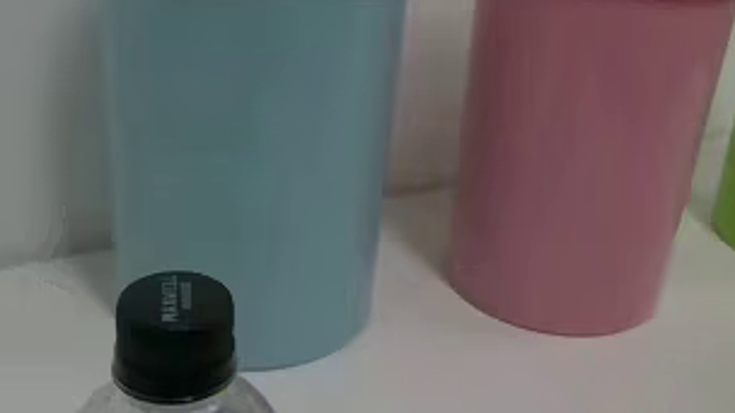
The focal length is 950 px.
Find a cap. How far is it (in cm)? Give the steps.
Position in the image: (160, 334)
Opposite edges: (175, 271), (175, 402)
Span in the image = 402 - 271 = 131 px
Actual span ~ 3.5 cm
Distance = focal length * actual span / span in the image = 950 * 3.5 / 131 = 25.4 cm
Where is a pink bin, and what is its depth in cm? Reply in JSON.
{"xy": [588, 97], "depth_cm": 53.2}
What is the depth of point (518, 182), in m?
0.568
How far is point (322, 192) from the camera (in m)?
0.490
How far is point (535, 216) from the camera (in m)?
0.571
